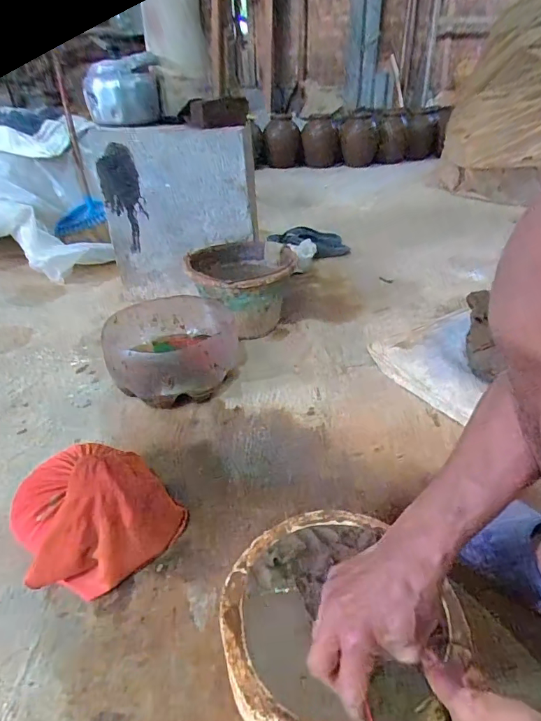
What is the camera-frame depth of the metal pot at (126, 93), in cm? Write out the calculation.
Edges: (82, 89), (158, 89)
Physical size across the view ~ 18.6 cm
Apparent size = 158 - 82 = 76 px
Focal length ~ 440 px
Depth = focal length * physical size / apparent size = 440 * 18.6 / 76 = 107.7 cm
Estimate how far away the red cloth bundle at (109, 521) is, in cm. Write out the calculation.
Edges: (24, 583), (163, 483)
Physical size across the view ~ 22.0 cm
Apparent size = sqrt((163 - 24)**2 + (583 - 483)**2) = 171 px
Depth = focal length * physical size / apparent size = 440 * 22.0 / 171 = 56.6 cm
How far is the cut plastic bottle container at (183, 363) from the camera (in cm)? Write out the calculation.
Edges: (101, 350), (241, 350)
Physical size across the view ~ 27.3 cm
Apparent size = 241 - 101 = 140 px
Depth = focal length * physical size / apparent size = 440 * 27.3 / 140 = 85.8 cm
